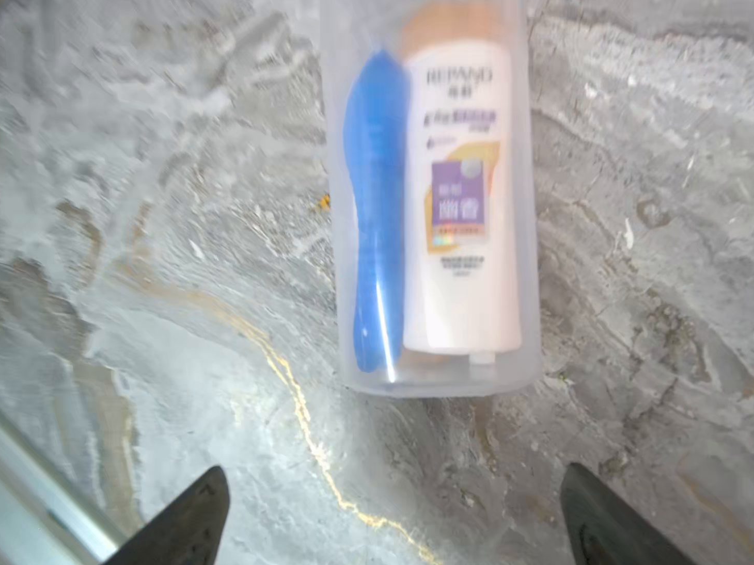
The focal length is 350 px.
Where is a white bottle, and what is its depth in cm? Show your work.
Position in the image: (461, 270)
Edges: (462, 38), (462, 354)
Span in pixels = 354 - 38 = 316 px
Physical span ~ 10.2 cm
Distance = focal length * physical span / span in pixels = 350 * 10.2 / 316 = 11.3 cm
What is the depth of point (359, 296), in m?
0.12
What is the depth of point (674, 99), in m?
0.17
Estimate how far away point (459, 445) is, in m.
0.15
